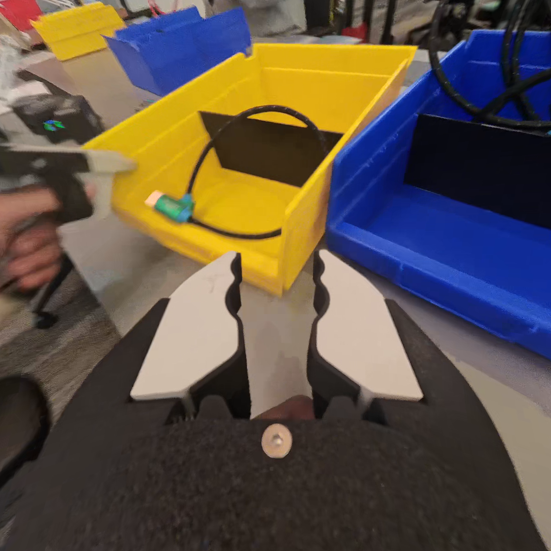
Q: Depth to pixel (411, 190), please. Report lengths in inches. Digits only.
A: 11
Q: Depth to pixel (108, 164), please. Report lengths in inches. Digits only.
A: 8
Q: Depth to pixel (83, 69), please. Report lengths in inches. Digits only.
A: 32
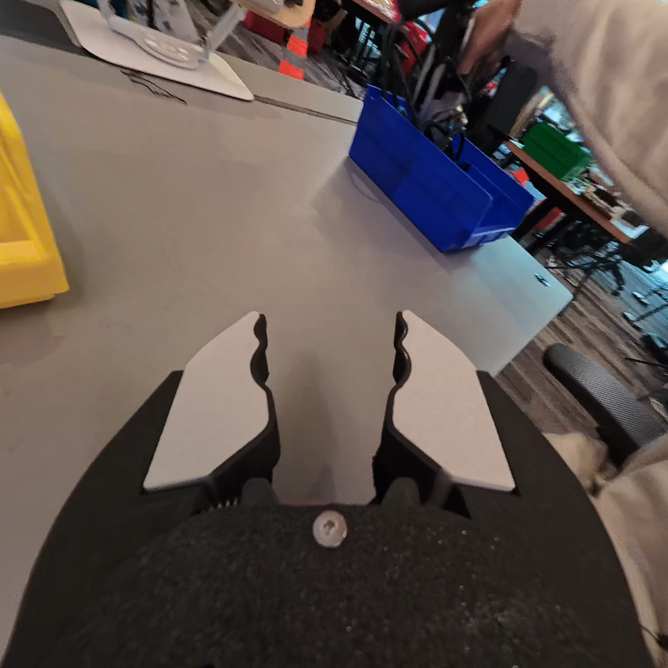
Q: Depth to pixel (468, 538), please. Report lengths in inches. Digits only.
A: 2
Q: Depth to pixel (106, 77), please. Report lengths in inches. Digits only.
A: 13
Q: Depth to pixel (506, 398), please. Report lengths in inches. Digits only.
A: 3
